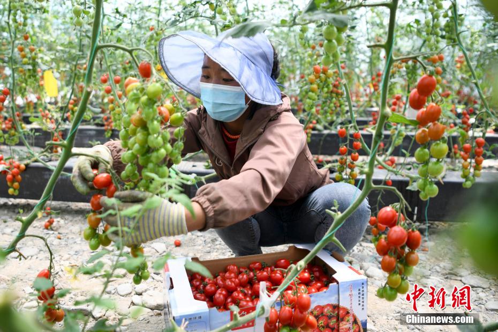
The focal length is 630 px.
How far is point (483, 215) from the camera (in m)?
0.808
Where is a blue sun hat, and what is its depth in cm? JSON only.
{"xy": [227, 57], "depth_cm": 168.5}
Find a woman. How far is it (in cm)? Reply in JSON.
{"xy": [239, 153], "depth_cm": 187.5}
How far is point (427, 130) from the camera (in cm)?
136.8
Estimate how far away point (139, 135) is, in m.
1.345
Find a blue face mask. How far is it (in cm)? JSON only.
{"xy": [223, 101], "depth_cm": 183.0}
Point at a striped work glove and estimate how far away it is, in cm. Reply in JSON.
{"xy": [147, 220], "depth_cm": 142.2}
